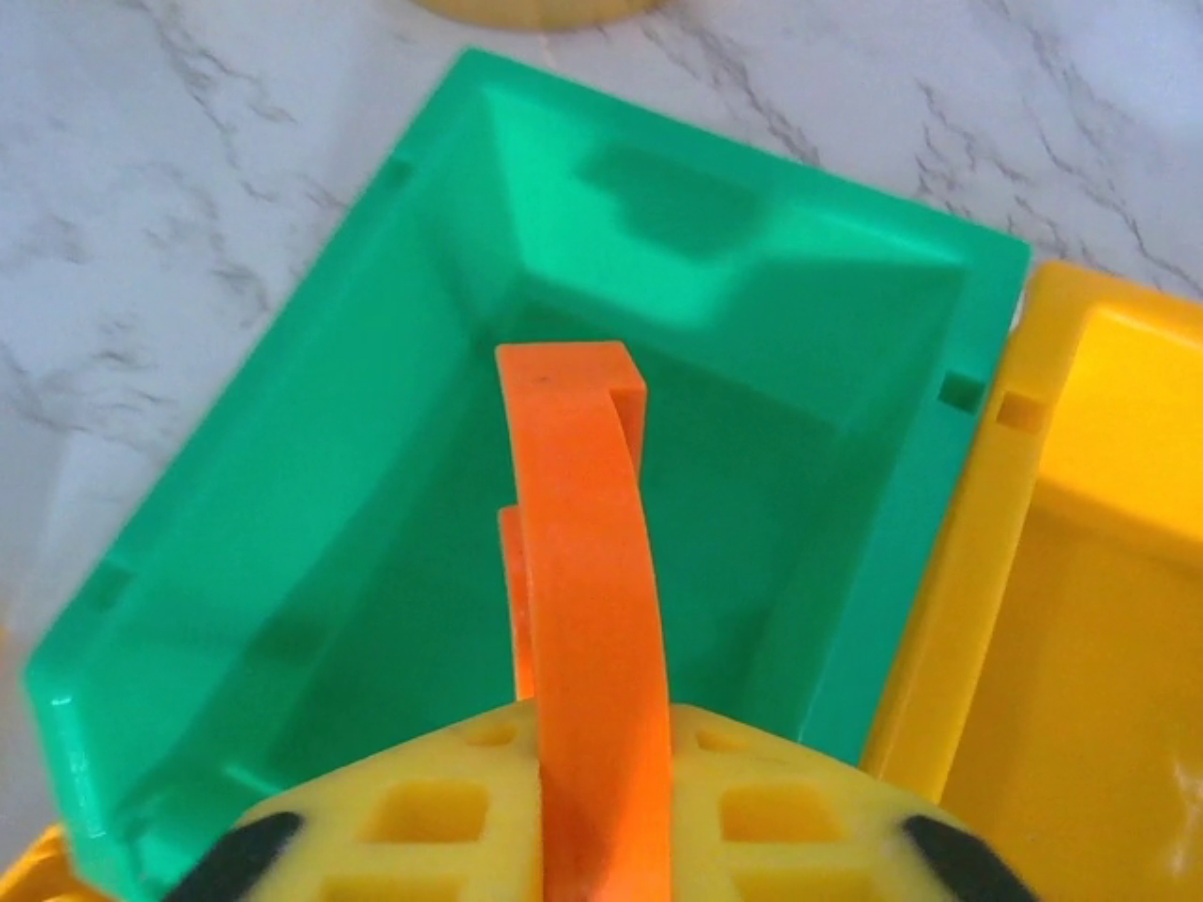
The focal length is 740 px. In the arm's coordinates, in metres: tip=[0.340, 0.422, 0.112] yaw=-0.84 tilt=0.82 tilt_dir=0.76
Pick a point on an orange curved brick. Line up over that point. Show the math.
Orange curved brick: at (583, 564)
Where the gripper would land: (606, 742)
Gap right in the image ≈ -0.002 m
Gap up in the image ≈ 0.016 m
Image right, in the arm's axes = (cos(yaw), sin(yaw)) = (cos(-0.84), sin(-0.84)) = (0.667, -0.745)
Image up, in the arm's axes = (-sin(yaw), cos(yaw)) = (0.745, 0.667)
Move = gap right × image right + gap up × image up = -0.002 × (0.667, -0.745) + 0.016 × (0.745, 0.667) = (0.011, 0.012) m
New position = tip + move = (0.340, 0.422) + (0.011, 0.012) = (0.351, 0.434) m
Distance to move = √(0.011² + 0.012²) = 0.016 m
Lined up to begin with (within 0.02 m)? 0.016 < 0.02, so yes
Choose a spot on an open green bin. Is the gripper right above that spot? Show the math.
Open green bin: at (282, 433)
Where the gripper would land: (606, 742)
Gap right in the image ≈ -0.059 m
Gap up in the image ≈ 0.052 m
Image right, in the arm's axes = (cos(yaw), sin(yaw)) = (cos(-0.84), sin(-0.84)) = (0.667, -0.745)
Image up, in the arm's axes = (-sin(yaw), cos(yaw)) = (0.745, 0.667)
Move = gap right × image right + gap up × image up = -0.059 × (0.667, -0.745) + 0.052 × (0.745, 0.667) = (-0.001, 0.079) m
New position = tip + move = (0.340, 0.422) + (-0.001, 0.079) = (0.339, 0.501) m
Distance to move = √((-0.001)² + 0.079²) = 0.079 m
Lined up (within 0.02 m)? 0.079 ≥ 0.02, so no
